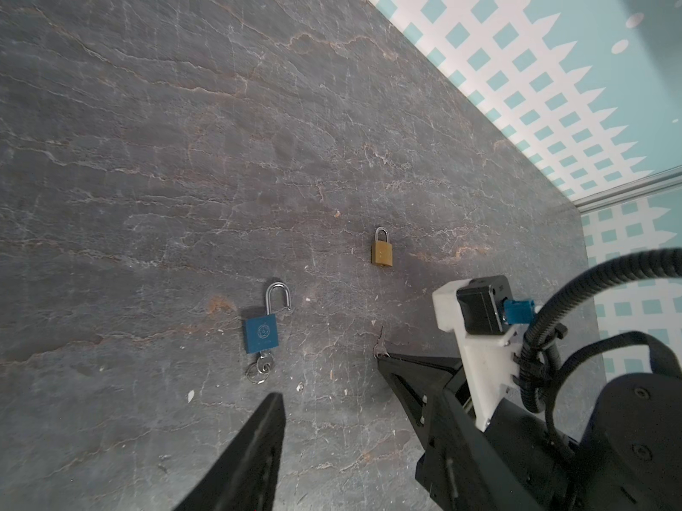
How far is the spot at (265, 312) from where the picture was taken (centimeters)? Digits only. 24.0
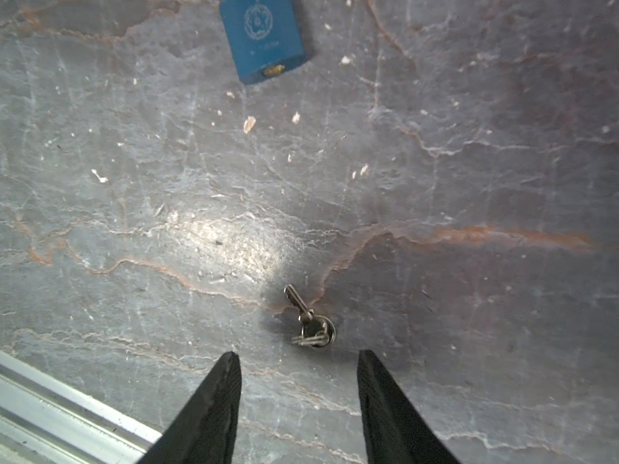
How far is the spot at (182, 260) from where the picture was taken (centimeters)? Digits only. 11.9
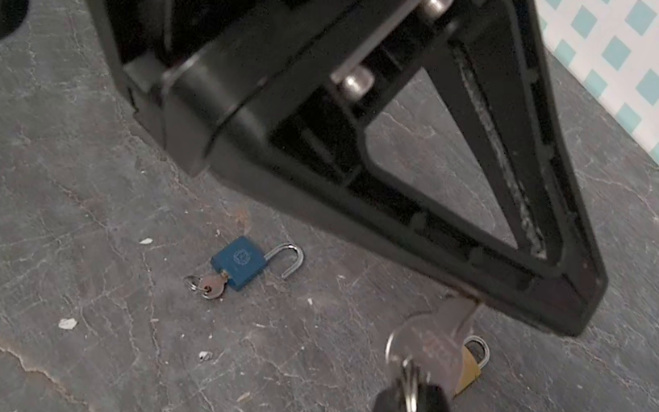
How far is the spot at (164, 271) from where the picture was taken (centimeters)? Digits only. 35.7
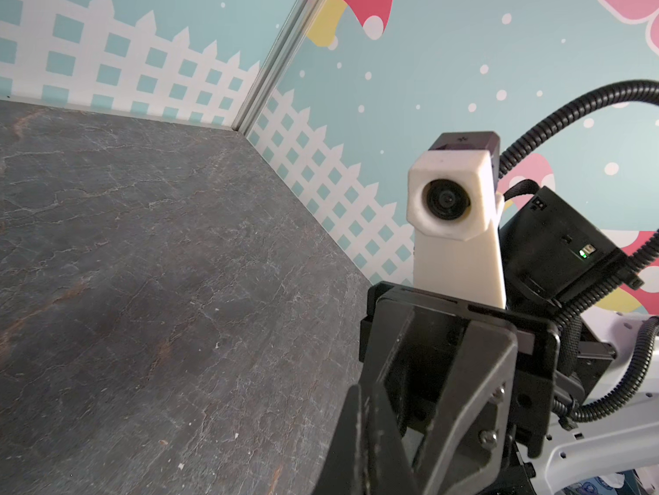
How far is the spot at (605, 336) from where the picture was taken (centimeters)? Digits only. 21.7
